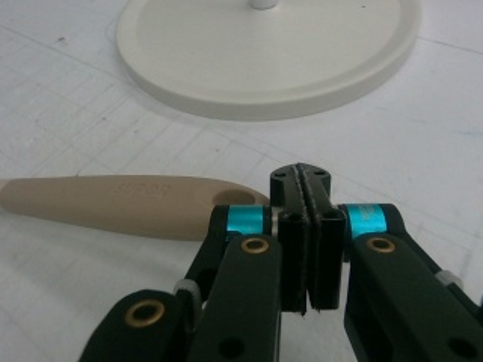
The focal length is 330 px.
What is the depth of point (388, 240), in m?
0.074
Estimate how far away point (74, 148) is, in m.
0.179
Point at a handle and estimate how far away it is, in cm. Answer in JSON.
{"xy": [116, 204], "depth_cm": 13.9}
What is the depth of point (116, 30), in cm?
22.4
